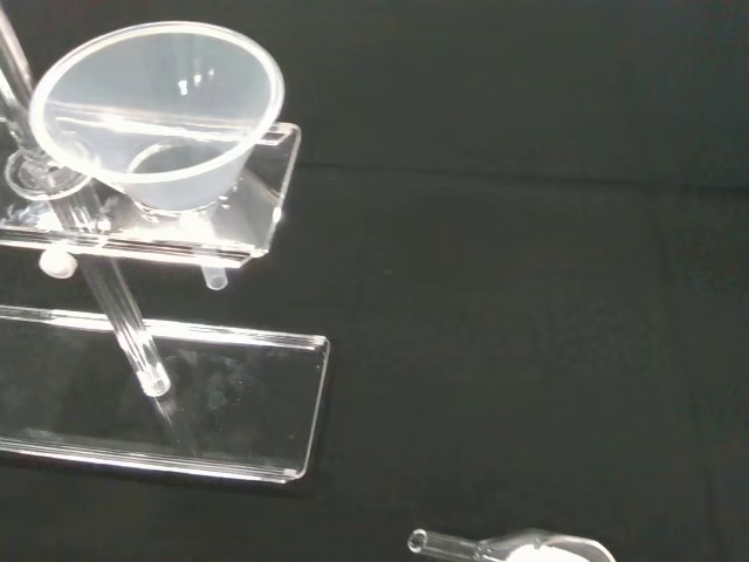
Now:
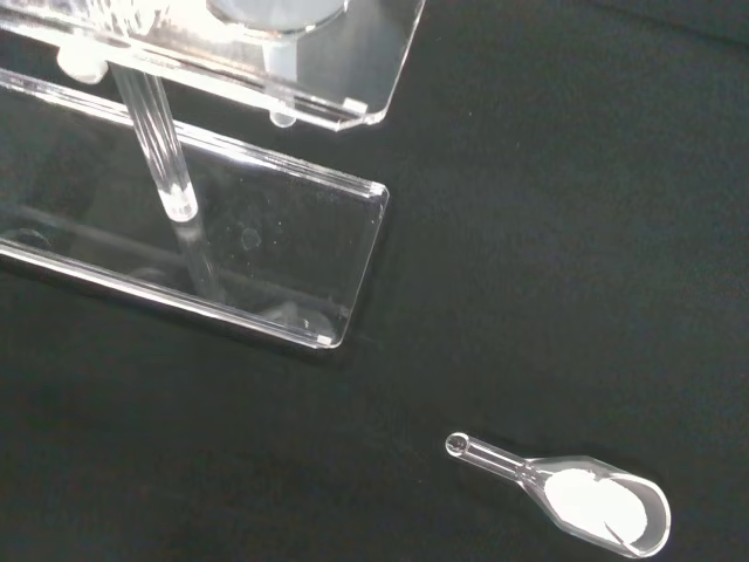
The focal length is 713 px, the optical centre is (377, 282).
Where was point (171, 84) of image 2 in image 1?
[141, 292]
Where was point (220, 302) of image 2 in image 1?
[195, 459]
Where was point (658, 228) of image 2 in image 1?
[561, 331]
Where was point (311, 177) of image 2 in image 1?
[263, 342]
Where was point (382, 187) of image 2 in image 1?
[323, 339]
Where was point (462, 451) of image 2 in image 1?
[421, 546]
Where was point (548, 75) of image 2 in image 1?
[447, 230]
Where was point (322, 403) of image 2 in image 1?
[295, 529]
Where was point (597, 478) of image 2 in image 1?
[538, 546]
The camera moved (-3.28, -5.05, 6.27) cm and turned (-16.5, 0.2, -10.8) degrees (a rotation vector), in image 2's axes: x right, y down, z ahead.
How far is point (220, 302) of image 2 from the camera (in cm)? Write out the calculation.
Match in image 1: (195, 459)
Lens distortion: small
Corrected for the turn = (195, 459) rotated by (16.5, -0.2, 10.8) degrees = (186, 215)
Parallax in y = 215 - 302 = -87 px
Pixels from centre = 215 - 282 = -67 px
Depth = (focal length * move down - pixels from centre * move ahead) / parallax = (713 * (-5.05) - (-67) * 6.27) / (-87) = (-3600.65 - (-420.09)) / (-87) = -3180.56 / (-87) = 36.6 cm
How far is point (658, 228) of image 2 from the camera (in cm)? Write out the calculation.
Match in image 1: (561, 331)
Lens distortion: small
Corrected for the turn = (561, 331) rotated by (16.5, -0.2, 10.8) degrees = (568, 159)
Parallax in x = 568 - 658 = -90 px
Pixels from centre = 568 - 377 = 191 px
Depth = (focal length * move right - pixels from centre * move ahead) / parallax = (713 * (-3.28) - 191 * 6.27) / (-90) = (-2338.64 - 1197.57) / (-90) = -3536.21 / (-90) = 39.3 cm
